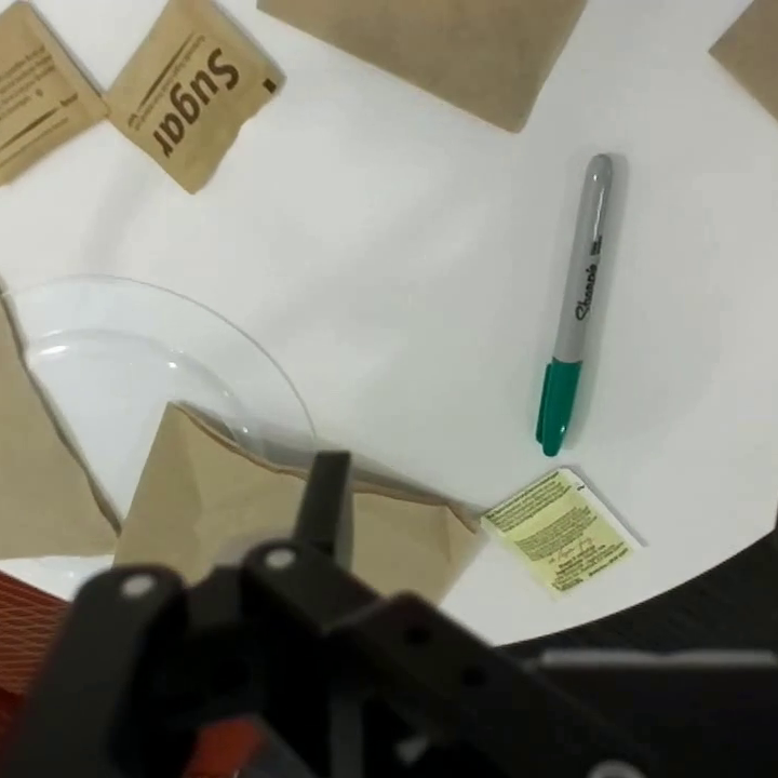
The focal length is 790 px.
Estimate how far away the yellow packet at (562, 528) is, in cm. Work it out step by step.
Real size ~ 5.2 cm
Opposite edges: (523, 562), (598, 498)
Size in pixels = sqrt((598 - 523)**2 + (562 - 498)**2) = 99 px
Depth = focal length * real size / size in pixels = 790 * 5.2 / 99 = 41.5 cm
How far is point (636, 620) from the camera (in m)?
1.392
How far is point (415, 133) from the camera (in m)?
0.307
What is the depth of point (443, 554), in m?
0.399
